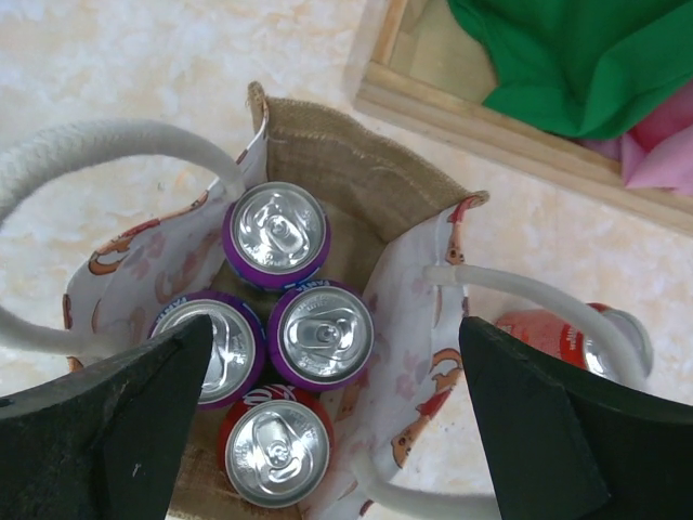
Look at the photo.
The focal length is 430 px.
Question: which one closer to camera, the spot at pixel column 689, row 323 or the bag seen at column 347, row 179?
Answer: bag seen at column 347, row 179

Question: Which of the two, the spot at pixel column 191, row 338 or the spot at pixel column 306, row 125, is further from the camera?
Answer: spot at pixel column 306, row 125

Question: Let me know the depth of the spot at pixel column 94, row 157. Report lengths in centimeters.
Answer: 9.8

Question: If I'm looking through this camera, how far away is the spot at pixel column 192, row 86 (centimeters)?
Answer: 36.2

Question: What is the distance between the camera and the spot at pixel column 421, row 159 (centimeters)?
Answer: 22.3

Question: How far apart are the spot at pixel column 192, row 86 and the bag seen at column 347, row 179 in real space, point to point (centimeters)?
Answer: 18.0

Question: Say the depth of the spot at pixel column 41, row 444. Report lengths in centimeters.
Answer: 6.5

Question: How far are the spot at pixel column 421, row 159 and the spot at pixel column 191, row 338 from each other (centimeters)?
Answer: 15.0

